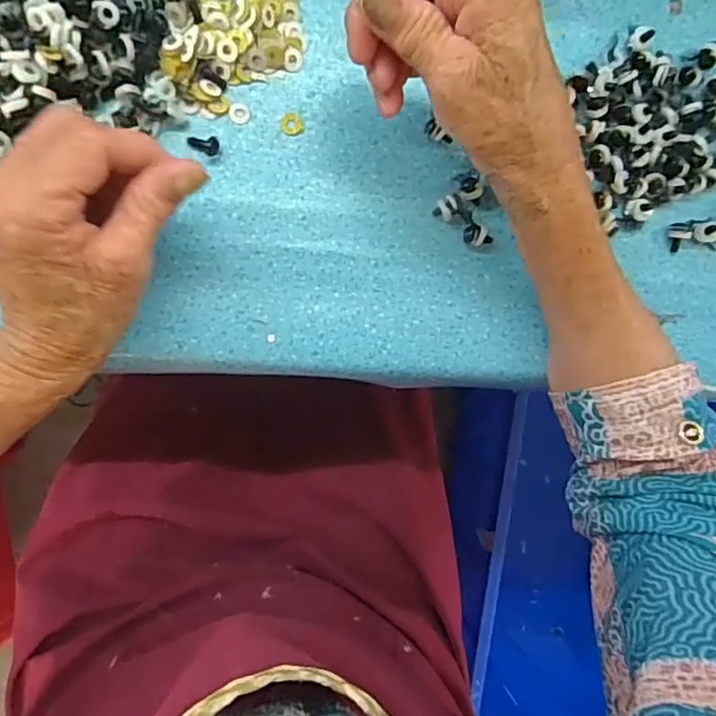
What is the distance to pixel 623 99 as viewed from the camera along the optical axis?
0.351 meters

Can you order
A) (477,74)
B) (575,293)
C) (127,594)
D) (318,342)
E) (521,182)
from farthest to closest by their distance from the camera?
(127,594) > (318,342) > (575,293) > (521,182) > (477,74)

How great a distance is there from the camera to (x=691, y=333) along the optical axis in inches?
14.59

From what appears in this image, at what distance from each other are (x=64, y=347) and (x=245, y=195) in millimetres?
126

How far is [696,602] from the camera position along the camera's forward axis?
10.09 inches

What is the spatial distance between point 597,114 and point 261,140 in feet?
0.650

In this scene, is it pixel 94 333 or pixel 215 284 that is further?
pixel 215 284

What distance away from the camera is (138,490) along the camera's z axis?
17.53 inches

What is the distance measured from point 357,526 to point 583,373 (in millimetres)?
227

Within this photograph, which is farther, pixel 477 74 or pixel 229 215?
pixel 229 215

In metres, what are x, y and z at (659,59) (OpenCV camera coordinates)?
(0.180, -0.178, 0.350)

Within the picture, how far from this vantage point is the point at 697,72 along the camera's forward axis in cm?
35.8

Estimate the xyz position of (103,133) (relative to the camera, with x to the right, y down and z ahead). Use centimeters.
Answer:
(-10.6, -9.3, 24.3)

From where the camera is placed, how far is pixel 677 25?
36.1 centimetres

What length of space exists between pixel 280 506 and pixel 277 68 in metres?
0.309

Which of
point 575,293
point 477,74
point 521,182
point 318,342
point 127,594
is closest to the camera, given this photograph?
point 477,74

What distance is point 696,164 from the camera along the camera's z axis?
350 mm

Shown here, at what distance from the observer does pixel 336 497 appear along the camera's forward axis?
468 millimetres

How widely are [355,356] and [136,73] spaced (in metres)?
0.190

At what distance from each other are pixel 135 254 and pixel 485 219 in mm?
198

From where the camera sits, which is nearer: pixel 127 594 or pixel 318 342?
pixel 318 342

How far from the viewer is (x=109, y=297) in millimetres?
256

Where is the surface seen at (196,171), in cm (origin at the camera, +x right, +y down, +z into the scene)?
(-7.1, -8.2, 25.8)
